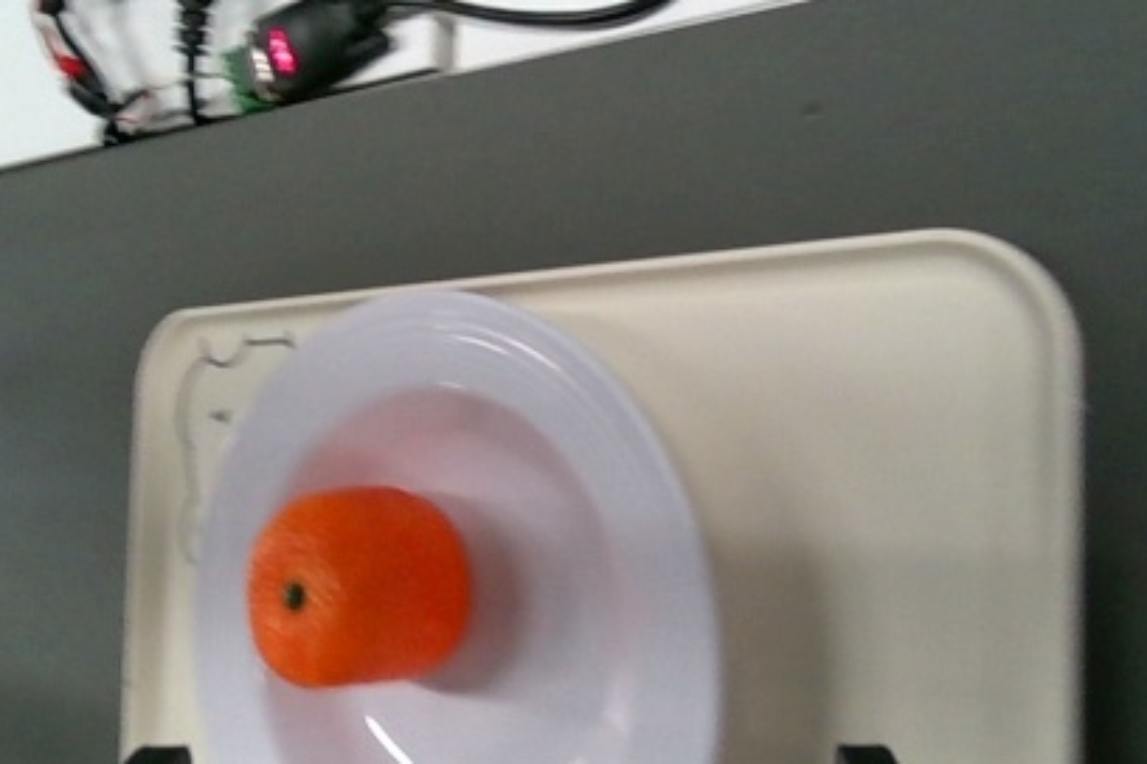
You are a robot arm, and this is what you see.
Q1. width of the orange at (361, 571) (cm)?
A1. 7.1

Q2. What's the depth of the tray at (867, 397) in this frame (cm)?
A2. 29.8

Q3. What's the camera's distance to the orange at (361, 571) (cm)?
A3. 32.0

